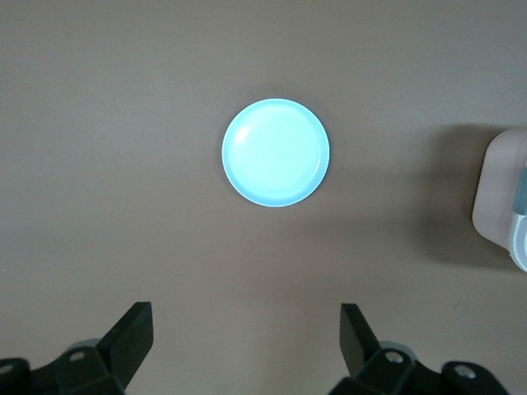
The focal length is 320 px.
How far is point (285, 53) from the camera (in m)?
0.539
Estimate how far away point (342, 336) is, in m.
0.145
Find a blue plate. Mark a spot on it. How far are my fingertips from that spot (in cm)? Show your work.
Where the fingertips would meet: at (246, 321), depth ≈ 16.4 cm
Blue plate: at (275, 150), depth ≈ 56.3 cm
Forward = object depth - fingertip depth = 56.3 - 16.4 = 39.9 cm
Right of the fingertips ≈ 2.7 cm
Down from the fingertips ≈ -15.2 cm
Straight-line distance = sqrt(forward^2 + right^2 + down^2) = sqrt(39.9^2 + 2.7^2 + (-15.2)^2) = 42.8 cm
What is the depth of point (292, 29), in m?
0.533
